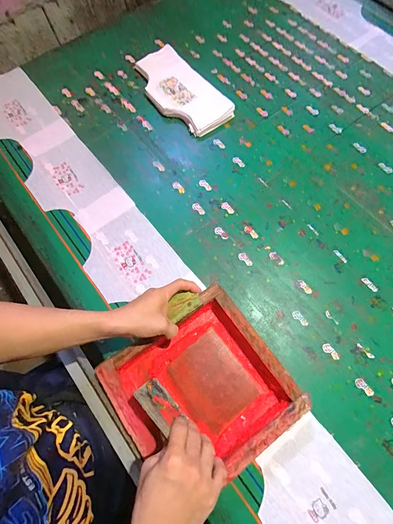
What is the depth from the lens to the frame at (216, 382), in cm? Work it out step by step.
Edge pixels: (134, 343), (237, 476)
Physical span parallel to the image plane: about 28.2 cm
Apparent span = sqrt((237 - 134)^2 + (476 - 343)^2) = 168 px
Focal length: about 280 px
Distance from the camera = focal length * physical span / apparent span = 280 * 28.2 / 168 = 47.0 cm
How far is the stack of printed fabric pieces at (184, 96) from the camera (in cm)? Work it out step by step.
Edge pixels: (142, 58), (218, 127)
Physical span parallel to the image plane: about 26.6 cm
Apparent span = sqrt((218 - 142)^2 + (127 - 58)^2) = 103 px
Distance from the camera = focal length * physical span / apparent span = 280 * 26.6 / 103 = 72.3 cm
